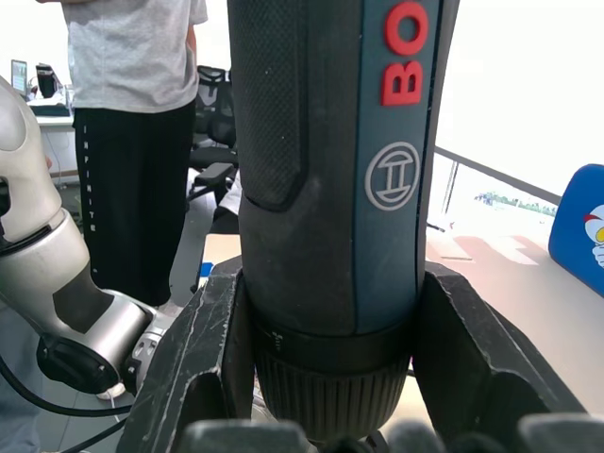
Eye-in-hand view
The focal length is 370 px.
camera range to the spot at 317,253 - 0.062 m
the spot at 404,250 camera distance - 0.066 m
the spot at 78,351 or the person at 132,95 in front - the spot at 78,351
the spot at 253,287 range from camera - 0.073 m
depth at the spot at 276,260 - 0.066 m
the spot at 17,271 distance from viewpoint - 0.239 m
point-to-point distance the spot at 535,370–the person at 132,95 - 1.034 m
